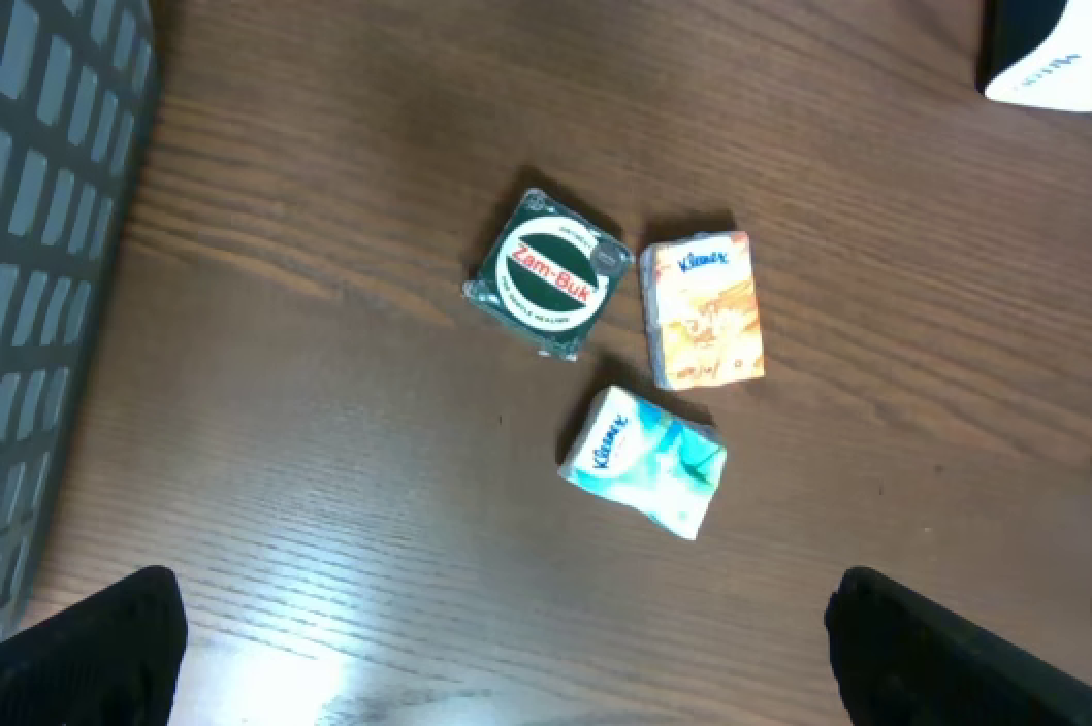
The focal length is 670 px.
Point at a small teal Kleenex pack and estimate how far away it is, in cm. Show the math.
Position in the image: (645, 460)
Edge pixels: (583, 427), (712, 491)
Size in pixels = sqrt((712 - 583)^2 + (491 - 427)^2) = 144 px
Real size ≈ 7.3 cm
Depth = focal length * real size / size in pixels = 670 * 7.3 / 144 = 34.0 cm
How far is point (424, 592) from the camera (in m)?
0.34
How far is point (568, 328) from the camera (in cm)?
32.6
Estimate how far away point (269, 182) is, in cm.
32.9
